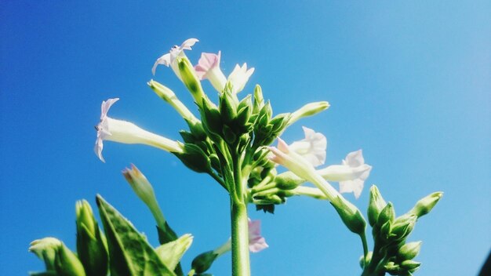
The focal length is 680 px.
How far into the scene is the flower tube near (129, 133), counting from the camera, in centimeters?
Approximately 32.8 centimeters
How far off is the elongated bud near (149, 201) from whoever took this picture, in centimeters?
Approximately 31.8 centimeters
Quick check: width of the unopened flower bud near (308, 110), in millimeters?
Approximately 6 millimeters
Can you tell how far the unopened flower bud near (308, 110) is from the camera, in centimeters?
Approximately 35.2 centimeters
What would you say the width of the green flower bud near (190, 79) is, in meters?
Approximately 0.007 meters
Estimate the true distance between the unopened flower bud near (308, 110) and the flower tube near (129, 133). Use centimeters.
Approximately 9.3 centimeters
